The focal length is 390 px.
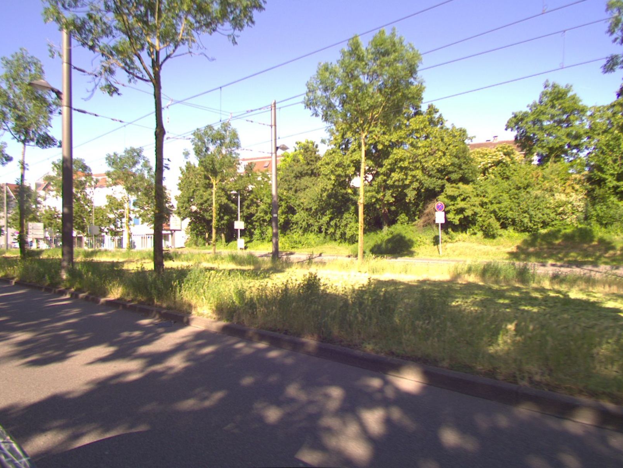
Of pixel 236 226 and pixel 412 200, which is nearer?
pixel 412 200

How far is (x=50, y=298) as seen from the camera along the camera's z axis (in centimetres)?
970

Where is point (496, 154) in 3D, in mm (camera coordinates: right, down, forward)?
(12765, -5347, 27281)

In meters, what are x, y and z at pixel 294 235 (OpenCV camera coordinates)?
(-1.76, 0.18, 40.74)

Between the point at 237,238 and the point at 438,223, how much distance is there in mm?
23779

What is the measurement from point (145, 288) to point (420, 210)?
2655 centimetres

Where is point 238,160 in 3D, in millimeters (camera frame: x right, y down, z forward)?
(-4300, -4204, 22759)

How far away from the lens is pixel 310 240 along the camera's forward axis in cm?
3865

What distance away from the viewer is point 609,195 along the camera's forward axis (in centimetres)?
2141

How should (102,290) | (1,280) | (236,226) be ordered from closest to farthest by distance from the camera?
(102,290)
(1,280)
(236,226)

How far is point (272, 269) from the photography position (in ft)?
57.8

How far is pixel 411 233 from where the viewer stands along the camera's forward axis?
95.6 ft

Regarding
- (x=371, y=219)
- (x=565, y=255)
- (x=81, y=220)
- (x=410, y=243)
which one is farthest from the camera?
(x=81, y=220)

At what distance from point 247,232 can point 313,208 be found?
12.1 metres

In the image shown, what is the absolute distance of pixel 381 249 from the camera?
28.8 meters

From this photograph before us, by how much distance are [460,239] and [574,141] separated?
1061cm

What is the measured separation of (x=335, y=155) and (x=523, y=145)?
15.1 metres

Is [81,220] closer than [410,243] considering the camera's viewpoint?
No

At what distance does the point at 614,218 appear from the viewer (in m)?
21.6

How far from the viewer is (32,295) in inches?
408

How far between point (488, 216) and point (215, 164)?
1726 centimetres

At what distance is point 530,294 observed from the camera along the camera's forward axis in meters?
8.96

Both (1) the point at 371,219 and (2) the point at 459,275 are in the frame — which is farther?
(1) the point at 371,219
